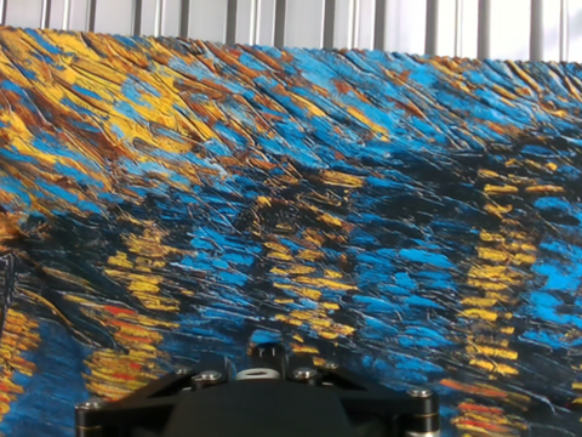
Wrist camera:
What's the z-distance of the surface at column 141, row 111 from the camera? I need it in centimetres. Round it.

About 46 cm.

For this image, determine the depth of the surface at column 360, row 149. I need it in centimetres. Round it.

I'd say 45 cm.

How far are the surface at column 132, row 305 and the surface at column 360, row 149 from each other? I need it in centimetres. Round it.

They're about 22 cm apart.

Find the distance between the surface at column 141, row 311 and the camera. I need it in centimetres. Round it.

The depth is 44 cm.

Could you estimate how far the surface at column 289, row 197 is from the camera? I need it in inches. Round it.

Close to 18 in.

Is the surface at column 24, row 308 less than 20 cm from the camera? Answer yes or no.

No.

